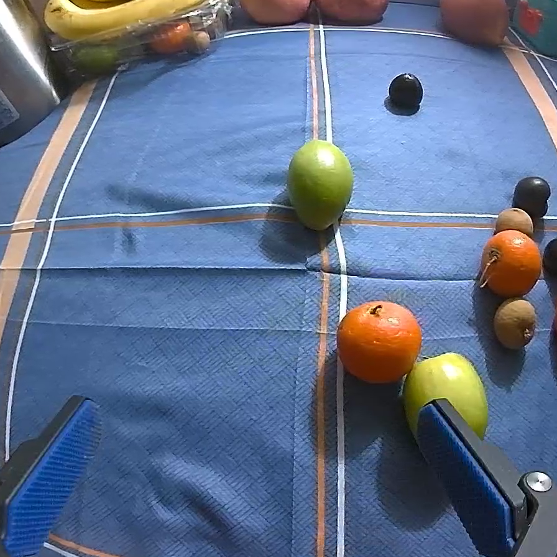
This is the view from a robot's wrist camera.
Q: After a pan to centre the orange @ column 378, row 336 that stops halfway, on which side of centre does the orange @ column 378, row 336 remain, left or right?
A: right
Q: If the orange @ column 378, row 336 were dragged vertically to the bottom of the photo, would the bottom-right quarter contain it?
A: yes
